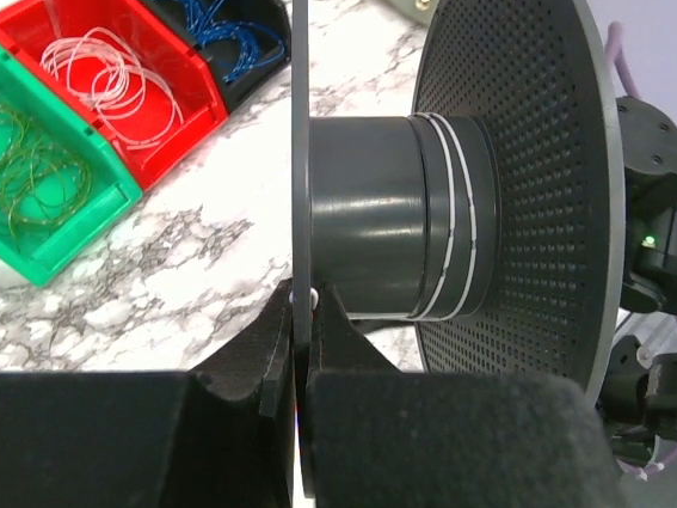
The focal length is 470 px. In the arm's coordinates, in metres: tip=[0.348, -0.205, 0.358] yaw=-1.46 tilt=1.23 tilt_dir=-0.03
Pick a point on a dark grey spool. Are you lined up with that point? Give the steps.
Dark grey spool: pixel (374, 214)
Where the gripper would land, going straight down: (193, 359)
Offset right in the image: about 0.018 m
Offset up in the image: about 0.023 m
Image right, in the arm's axes = (cos(yaw), sin(yaw)) = (cos(-1.46), sin(-1.46)) = (0.111, -0.994)
Image up, in the arm's axes = (-sin(yaw), cos(yaw)) = (0.994, 0.111)
Move = offset right * image right + offset up * image up = 0.018 * (0.111, -0.994) + 0.023 * (0.994, 0.111) = (0.025, -0.015) m
Goal = tip + move = (0.348, -0.205) + (0.025, -0.015) = (0.373, -0.220) m
Length of the move = sqrt(0.025^2 + (-0.015)^2) = 0.029 m
Lined up (within 0.02 m)? 0.029 >= 0.02, so no
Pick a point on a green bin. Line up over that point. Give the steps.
Green bin: pixel (51, 238)
Where the gripper would land, going straight down: (193, 359)
Offset right in the image: about -0.129 m
Offset up in the image: about 0.092 m
Image right, in the arm's axes = (cos(yaw), sin(yaw)) = (cos(-1.46), sin(-1.46)) = (0.111, -0.994)
Image up, in the arm's axes = (-sin(yaw), cos(yaw)) = (0.994, 0.111)
Move = offset right * image right + offset up * image up = -0.129 * (0.111, -0.994) + 0.092 * (0.994, 0.111) = (0.077, 0.138) m
Goal = tip + move = (0.348, -0.205) + (0.077, 0.138) = (0.425, -0.067) m
Length of the move = sqrt(0.077^2 + 0.138^2) = 0.158 m
Already lined up (within 0.02 m)? 0.158 >= 0.02, so no
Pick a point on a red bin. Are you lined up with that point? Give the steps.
Red bin: pixel (16, 29)
Where the gripper would land, going straight down: (193, 359)
Offset right in the image: about -0.182 m
Offset up in the image: about 0.268 m
Image right, in the arm's axes = (cos(yaw), sin(yaw)) = (cos(-1.46), sin(-1.46)) = (0.111, -0.994)
Image up, in the arm's axes = (-sin(yaw), cos(yaw)) = (0.994, 0.111)
Move = offset right * image right + offset up * image up = -0.182 * (0.111, -0.994) + 0.268 * (0.994, 0.111) = (0.246, 0.211) m
Goal = tip + move = (0.348, -0.205) + (0.246, 0.211) = (0.594, 0.006) m
Length of the move = sqrt(0.246^2 + 0.211^2) = 0.324 m
Lined up (within 0.02 m)? 0.324 >= 0.02, so no
